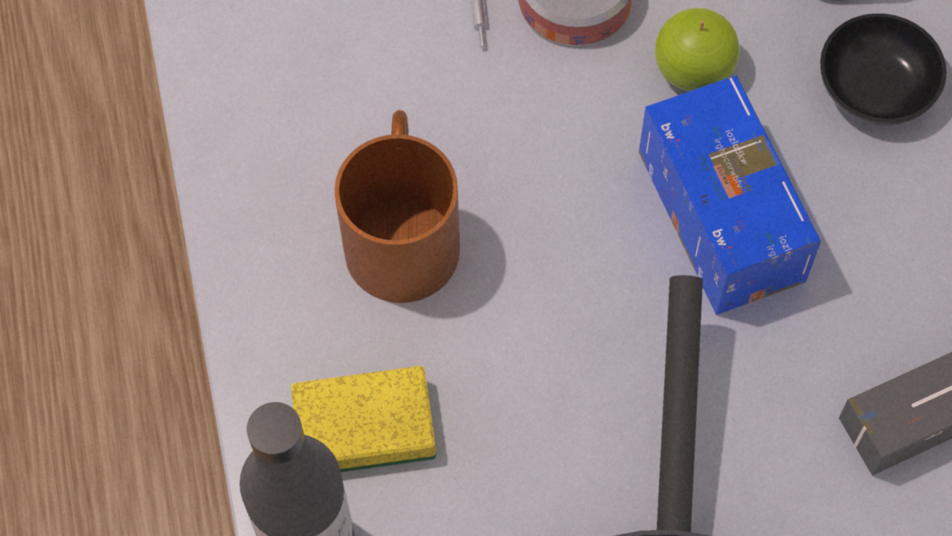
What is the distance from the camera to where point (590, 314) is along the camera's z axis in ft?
4.330

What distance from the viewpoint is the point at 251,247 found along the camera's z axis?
1.343 meters

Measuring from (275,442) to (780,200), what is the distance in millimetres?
418

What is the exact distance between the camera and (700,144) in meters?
1.297

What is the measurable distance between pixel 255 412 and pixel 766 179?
0.420 meters

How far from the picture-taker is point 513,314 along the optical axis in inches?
51.98

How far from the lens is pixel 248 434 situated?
40.98 inches

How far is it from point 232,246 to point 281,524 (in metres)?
0.290

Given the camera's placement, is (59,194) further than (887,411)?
Yes

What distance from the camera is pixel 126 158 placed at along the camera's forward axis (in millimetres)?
2300

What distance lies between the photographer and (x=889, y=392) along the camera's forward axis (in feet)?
4.118

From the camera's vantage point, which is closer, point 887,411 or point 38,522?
point 887,411

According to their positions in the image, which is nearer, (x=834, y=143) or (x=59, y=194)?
(x=834, y=143)

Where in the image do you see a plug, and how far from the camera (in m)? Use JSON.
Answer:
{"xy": [479, 19], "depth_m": 1.407}

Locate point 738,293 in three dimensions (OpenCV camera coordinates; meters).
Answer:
(0.178, 0.017, 1.297)

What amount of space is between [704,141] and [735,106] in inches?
1.37

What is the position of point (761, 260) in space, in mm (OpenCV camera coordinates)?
(188, -5, 1261)

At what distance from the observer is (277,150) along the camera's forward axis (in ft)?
4.509

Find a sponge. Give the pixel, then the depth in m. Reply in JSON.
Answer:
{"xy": [369, 417], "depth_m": 1.261}
